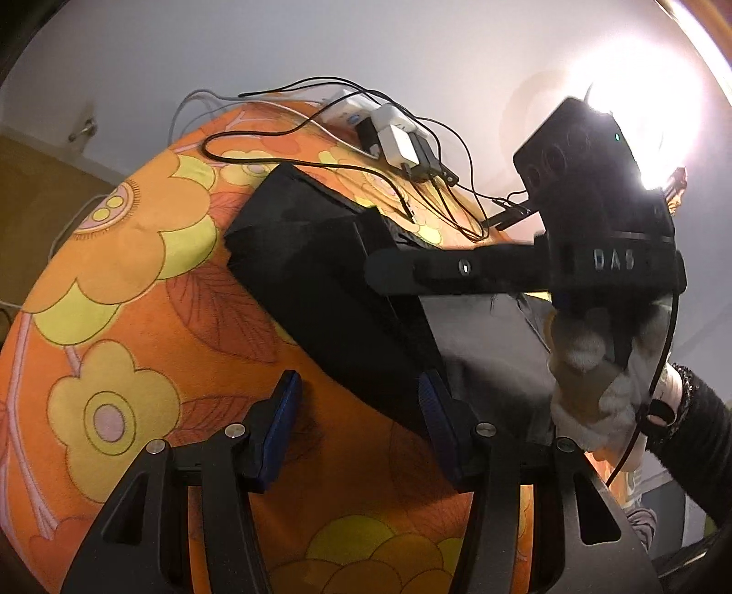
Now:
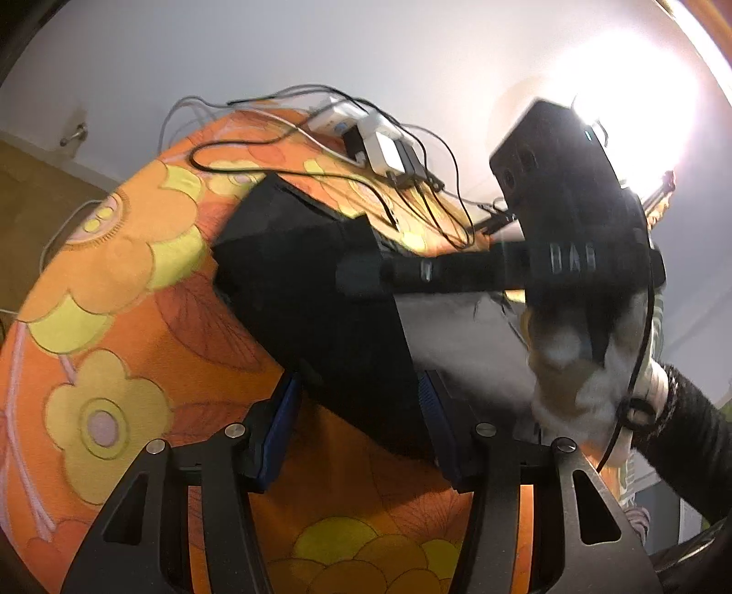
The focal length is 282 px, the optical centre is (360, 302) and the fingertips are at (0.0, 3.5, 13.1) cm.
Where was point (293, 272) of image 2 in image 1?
[309, 260]
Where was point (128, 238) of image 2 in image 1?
[138, 227]
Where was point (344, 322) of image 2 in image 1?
[362, 314]
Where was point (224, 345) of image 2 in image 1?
[238, 336]
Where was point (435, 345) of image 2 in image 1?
[455, 338]
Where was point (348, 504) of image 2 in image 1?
[365, 503]
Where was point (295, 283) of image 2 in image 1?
[311, 272]
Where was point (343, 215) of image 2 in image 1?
[360, 206]
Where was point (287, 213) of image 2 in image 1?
[303, 203]
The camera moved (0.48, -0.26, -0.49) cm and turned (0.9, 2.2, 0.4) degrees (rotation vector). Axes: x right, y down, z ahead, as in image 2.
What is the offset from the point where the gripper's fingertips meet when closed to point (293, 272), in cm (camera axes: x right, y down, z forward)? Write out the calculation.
Match in image 1: (309, 260)
Lens distortion: small
With the camera's turn undone = (309, 260) rotated by (-0.9, -2.2, -0.4) degrees = (298, 265)
Shift in y = 265 - 272 = -7 px, too small to triangulate
Depth ~ 13.3 cm
Right of the camera ~ -3.3 cm
Down from the camera ~ -1.5 cm
Offset = (right, down, depth) - fingertips = (-3.3, -1.5, 13.3) - (0.0, 3.5, 13.1) = (-3.3, -5.0, 0.2) cm
Between the fingers? no
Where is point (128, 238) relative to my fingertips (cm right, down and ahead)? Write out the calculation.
Match in image 1: (138, 227)
Lens distortion: too large to triangulate
Depth ~ 12.2 cm
Right of the camera ~ -13.9 cm
Down from the camera ~ -3.8 cm
Offset = (right, down, depth) - fingertips = (-13.9, -3.8, 12.2) - (0.0, 3.5, 13.1) = (-13.9, -7.3, -0.9) cm
Between the fingers? no
